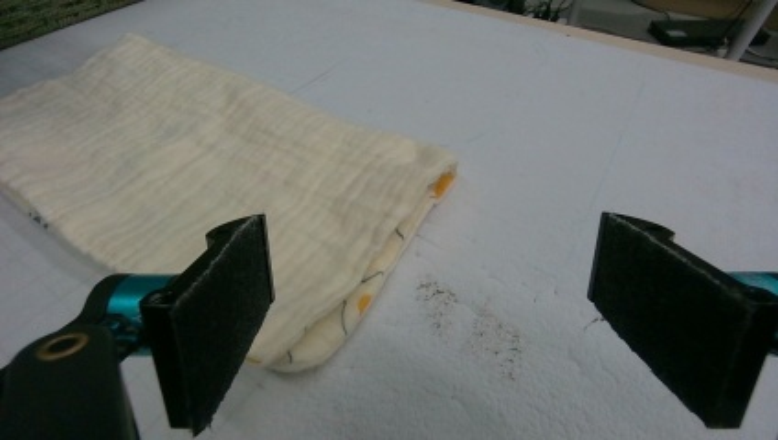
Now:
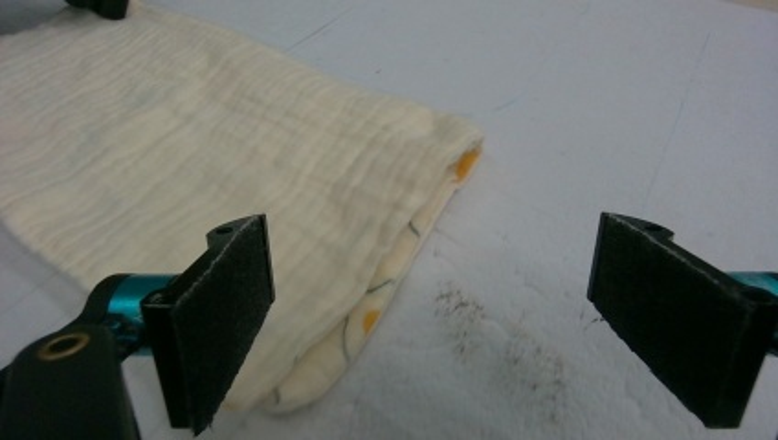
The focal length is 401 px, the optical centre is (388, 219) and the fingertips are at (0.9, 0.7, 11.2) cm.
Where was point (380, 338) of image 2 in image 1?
[372, 318]
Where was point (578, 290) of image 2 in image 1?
[533, 281]
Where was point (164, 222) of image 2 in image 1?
[192, 229]
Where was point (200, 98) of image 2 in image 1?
[221, 131]
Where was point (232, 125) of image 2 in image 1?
[248, 153]
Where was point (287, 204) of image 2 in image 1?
[295, 214]
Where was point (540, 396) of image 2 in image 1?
[500, 360]
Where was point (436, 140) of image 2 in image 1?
[419, 164]
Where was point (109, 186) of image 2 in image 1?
[144, 201]
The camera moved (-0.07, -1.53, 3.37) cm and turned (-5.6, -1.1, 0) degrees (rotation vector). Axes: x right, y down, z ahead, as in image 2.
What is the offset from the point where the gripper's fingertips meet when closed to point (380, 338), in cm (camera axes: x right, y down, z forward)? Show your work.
Match in image 1: (372, 318)
Lens distortion: small
With the camera's turn undone = (372, 318) rotated by (5.6, 1.1, 0) degrees = (380, 277)
Parallax in y = 277 - 338 = -61 px
Pixels from centre = 277 - 219 = 58 px
Depth = (focal length * move down - pixels from centre * move ahead) / parallax = (401 * (-1.53) - 58 * 3.37) / (-61) = (-613.53 - 195.46) / (-61) = -808.99 / (-61) = 13.3 cm
Right of the camera = (x - centre x) * depth / focal length = (380 - 388) * 13.3 / 401 = -0.3 cm
Down from the camera = (y - centre y) * depth / focal length = (338 - 219) * 13.3 / 401 = 3.9 cm
Offset = (right, down, depth) - fingertips = (-0.3, 3.9, 13.3) - (0.9, 0.7, 11.2) = (-1.2, 3.2, 2.1) cm
Would closing now pinch that exact spot? no
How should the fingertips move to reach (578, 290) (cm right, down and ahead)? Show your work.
Match in image 1: (533, 281)
Lens distortion: small
With the camera's turn undone = (533, 281) rotated by (5.6, 1.1, 0) degrees = (540, 242)
Parallax in y = 242 - 290 = -48 px
Pixels from centre = 242 - 219 = 23 px
Depth = (focal length * move down - pixels from centre * move ahead) / parallax = (401 * (-1.53) - 23 * 3.37) / (-48) = (-613.53 - 77.51) / (-48) = -691.04 / (-48) = 14.4 cm
Right of the camera = (x - centre x) * depth / focal length = (578 - 388) * 14.4 / 401 = 6.8 cm
Down from the camera = (y - centre y) * depth / focal length = (290 - 219) * 14.4 / 401 = 2.5 cm
Offset = (right, down, depth) - fingertips = (6.8, 2.5, 14.4) - (0.9, 0.7, 11.2) = (5.9, 1.8, 3.2) cm
Would closing now pinch that exact spot? no
